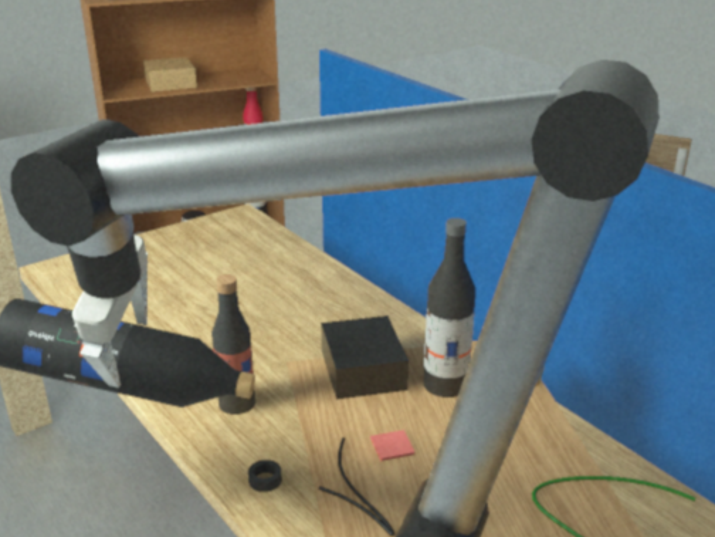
The 3D distance between the bottle near (136, 357) and the box near (363, 357) comes to 0.46 metres.
The estimated distance from the tile near (392, 445) to the surface at (673, 158) is 1.81 metres.
The vector from the surface at (518, 311) to the surface at (670, 185) has a length of 0.70 metres.
The bottle near (136, 357) has a depth from the camera of 1.01 metres.
